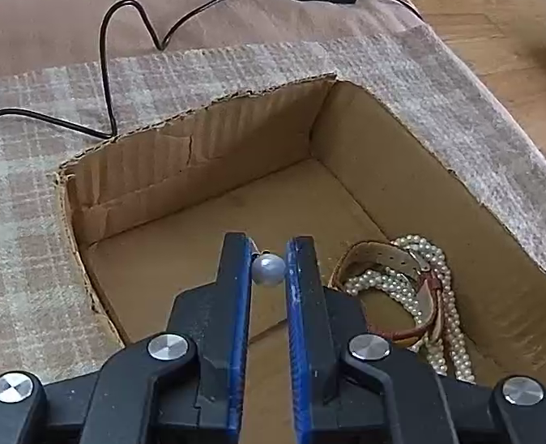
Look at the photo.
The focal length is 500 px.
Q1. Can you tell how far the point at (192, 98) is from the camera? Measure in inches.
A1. 12.1in

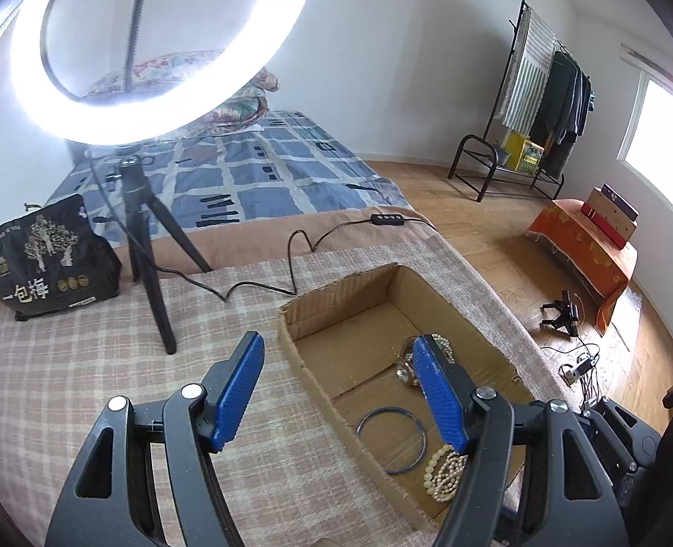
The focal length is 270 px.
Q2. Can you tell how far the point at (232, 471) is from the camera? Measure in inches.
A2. 7.0in

